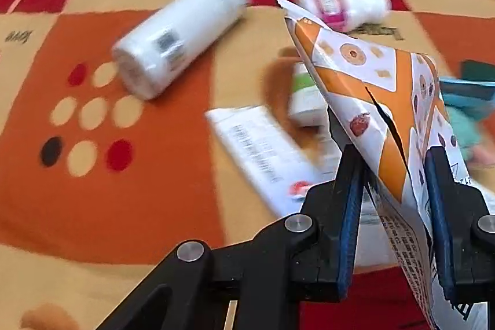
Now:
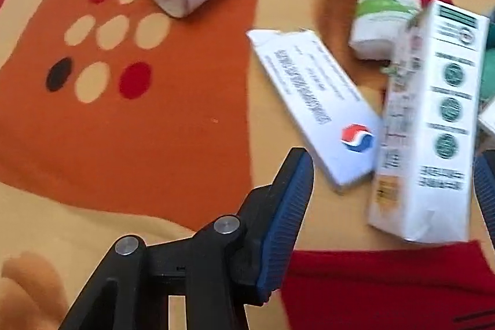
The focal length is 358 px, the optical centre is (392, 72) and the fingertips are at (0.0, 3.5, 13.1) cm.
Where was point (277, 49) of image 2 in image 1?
[234, 124]
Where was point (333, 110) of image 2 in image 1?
[282, 171]
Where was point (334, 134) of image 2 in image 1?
[284, 190]
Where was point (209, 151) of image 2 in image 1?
[189, 211]
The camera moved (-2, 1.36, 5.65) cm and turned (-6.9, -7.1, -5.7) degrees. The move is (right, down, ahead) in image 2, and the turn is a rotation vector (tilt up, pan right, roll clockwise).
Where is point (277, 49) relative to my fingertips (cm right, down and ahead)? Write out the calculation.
Same point in image 1: (234, 124)
Lens distortion: too large to triangulate
Estimated depth ≈ 22.8 cm
Right of the camera ≈ -7.6 cm
Down from the camera ≈ -1.5 cm
From the fingertips = (right, down, depth) - fingertips = (-7.6, -1.5, 22.8) - (0.0, 3.5, 13.1) = (-7.6, -5.0, 9.7) cm
If I closed now, would that point be between the fingertips? no
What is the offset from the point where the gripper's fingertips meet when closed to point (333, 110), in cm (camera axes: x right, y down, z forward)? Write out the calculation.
Same point in image 1: (282, 171)
Lens distortion: small
With the camera's turn undone = (282, 171) rotated by (6.9, 7.1, 5.7) degrees = (324, 115)
Shift in x = 324 - 333 = -9 px, too small to triangulate
Estimated depth ≈ 21.1 cm
Right of the camera = (x - centre x) × depth / focal length = (333 - 392) × 21.1 / 358 = -3.5 cm
Down from the camera = (y - centre y) × depth / focal length = (110 - 72) × 21.1 / 358 = 2.2 cm
From the fingertips = (right, down, depth) - fingertips = (-3.5, 2.2, 21.1) - (0.0, 3.5, 13.1) = (-3.5, -1.3, 8.0) cm
If I closed now, would that point be between the fingertips? no
